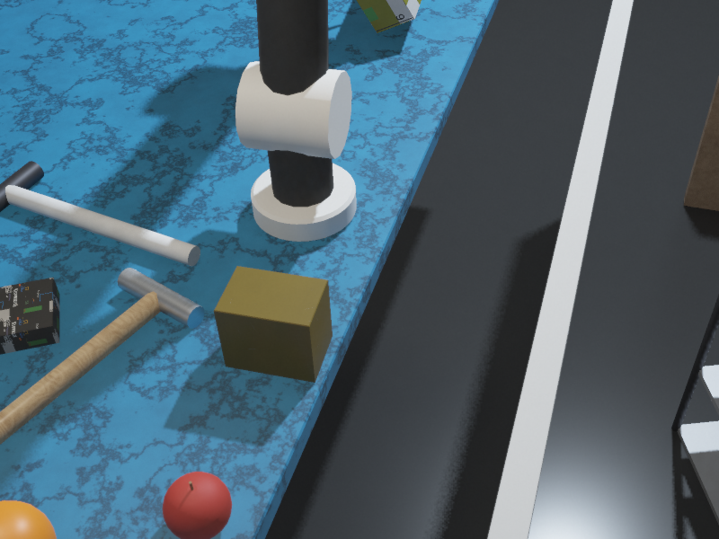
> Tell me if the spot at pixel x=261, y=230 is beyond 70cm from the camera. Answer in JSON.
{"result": true}
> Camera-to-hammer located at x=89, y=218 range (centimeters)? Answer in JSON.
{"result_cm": 105.7}
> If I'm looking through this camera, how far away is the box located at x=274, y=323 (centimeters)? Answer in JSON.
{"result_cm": 84.0}
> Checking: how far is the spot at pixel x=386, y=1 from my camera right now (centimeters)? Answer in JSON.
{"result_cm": 133.8}
